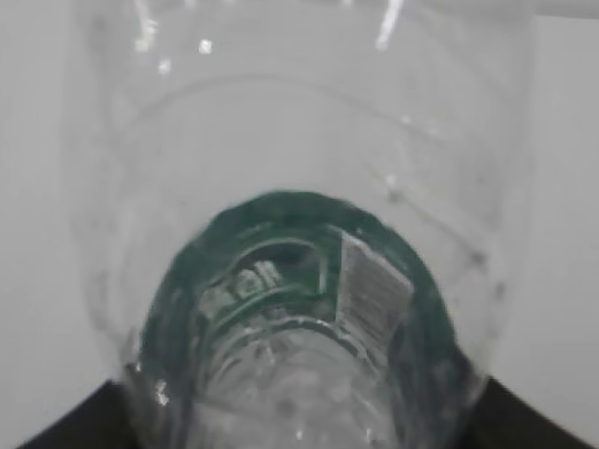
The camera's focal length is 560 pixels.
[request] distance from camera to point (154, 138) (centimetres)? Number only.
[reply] 28.1
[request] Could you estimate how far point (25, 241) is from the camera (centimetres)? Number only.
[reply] 23.7
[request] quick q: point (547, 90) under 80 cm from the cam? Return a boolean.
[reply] True
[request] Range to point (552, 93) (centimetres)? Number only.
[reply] 32.6
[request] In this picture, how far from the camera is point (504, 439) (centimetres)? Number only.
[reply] 7.4
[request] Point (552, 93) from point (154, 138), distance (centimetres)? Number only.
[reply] 22.5
